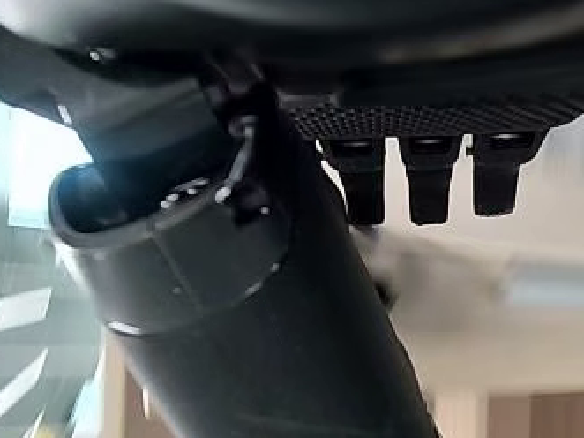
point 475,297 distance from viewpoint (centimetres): 16.3
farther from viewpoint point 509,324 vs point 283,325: point 509,324
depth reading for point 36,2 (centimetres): 5.4
